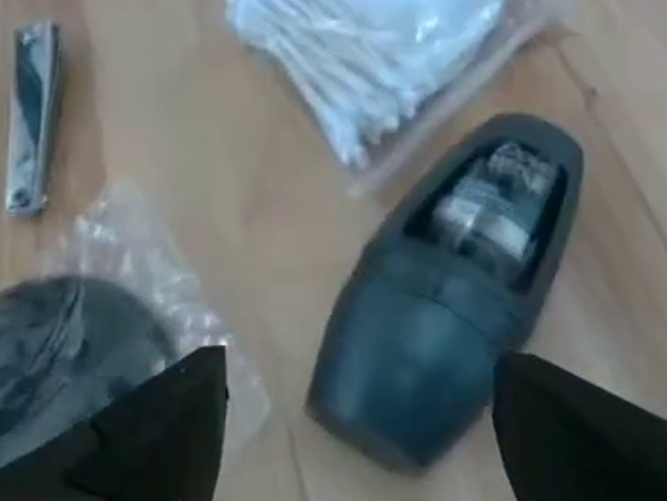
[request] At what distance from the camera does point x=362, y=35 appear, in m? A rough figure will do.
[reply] 0.20 m
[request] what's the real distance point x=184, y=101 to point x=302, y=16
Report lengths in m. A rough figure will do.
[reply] 0.06 m
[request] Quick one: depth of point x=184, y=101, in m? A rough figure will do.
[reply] 0.23 m
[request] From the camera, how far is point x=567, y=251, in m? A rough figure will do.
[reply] 0.19 m
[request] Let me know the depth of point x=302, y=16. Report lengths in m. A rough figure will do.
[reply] 0.20 m
